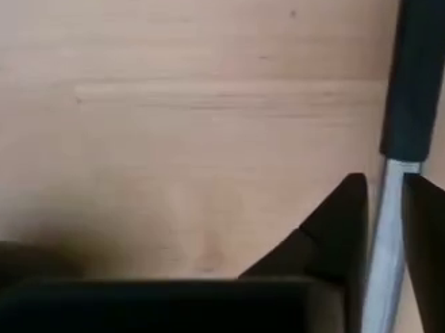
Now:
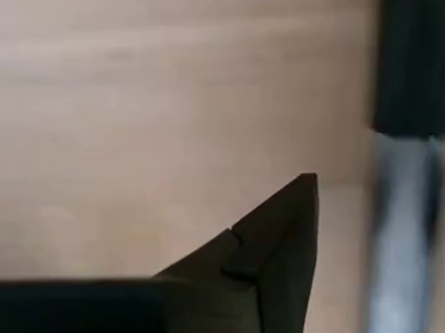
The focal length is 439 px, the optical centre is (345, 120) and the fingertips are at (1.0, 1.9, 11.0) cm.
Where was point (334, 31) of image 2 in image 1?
[359, 92]
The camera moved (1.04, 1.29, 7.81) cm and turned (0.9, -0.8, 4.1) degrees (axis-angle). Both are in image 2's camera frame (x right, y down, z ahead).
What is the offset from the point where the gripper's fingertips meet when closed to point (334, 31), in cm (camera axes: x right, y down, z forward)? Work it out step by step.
Match in image 1: (359, 92)
Lens distortion: small
Without the rotation = (359, 92) rotated by (-0.9, 0.8, -4.1) degrees = (363, 98)
Disparity in y = 98 - 31 = 67 px
Pixels from centre = 98 - 120 = -22 px
Depth = (focal length * move down - pixels from centre * move ahead) / disparity = (439 * 1.29 - (-22) * 7.81) / 67 = (566.31 - (-171.82)) / 67 = 738.13 / 67 = 11.0 cm
Right of the camera = (x - centre x) * depth / focal length = (334 - 345) * 11.0 / 439 = -0.3 cm
Down from the camera = (y - centre y) * depth / focal length = (31 - 120) * 11.0 / 439 = -2.2 cm
From the fingertips = (right, down, depth) - fingertips = (-0.3, -2.2, 11.0) - (1.0, 1.9, 11.0) = (-1.3, -4.1, 0.0) cm
Is that point where the fingertips would close? no
